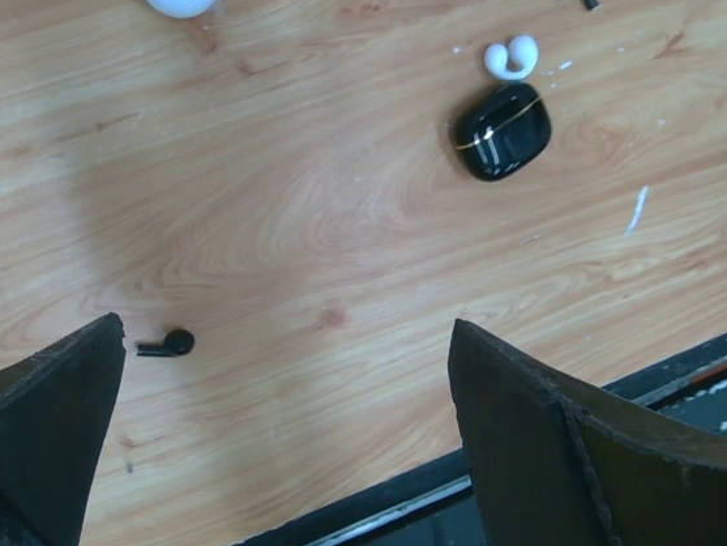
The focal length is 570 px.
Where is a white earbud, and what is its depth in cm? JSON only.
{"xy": [522, 54], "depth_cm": 30.3}
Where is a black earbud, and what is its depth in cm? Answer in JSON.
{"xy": [176, 345], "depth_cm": 29.5}
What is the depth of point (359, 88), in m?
0.298
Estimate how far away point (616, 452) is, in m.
0.074
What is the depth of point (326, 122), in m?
0.298
